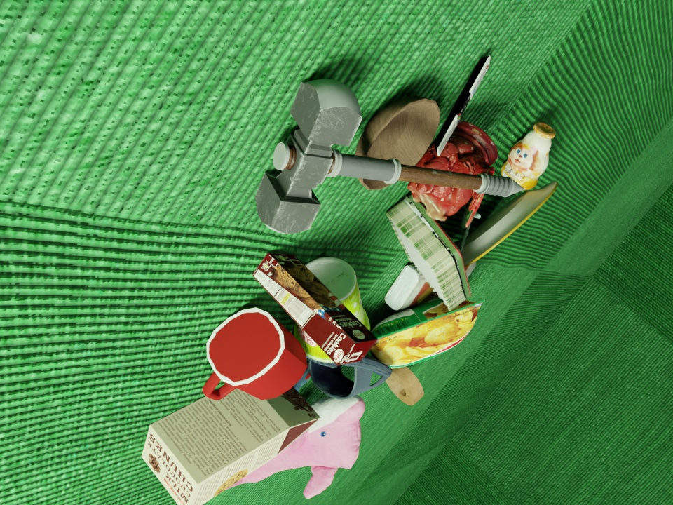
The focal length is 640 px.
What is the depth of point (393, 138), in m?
0.670
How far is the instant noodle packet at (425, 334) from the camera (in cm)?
109.3
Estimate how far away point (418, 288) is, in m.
1.093
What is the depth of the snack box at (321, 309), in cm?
69.0
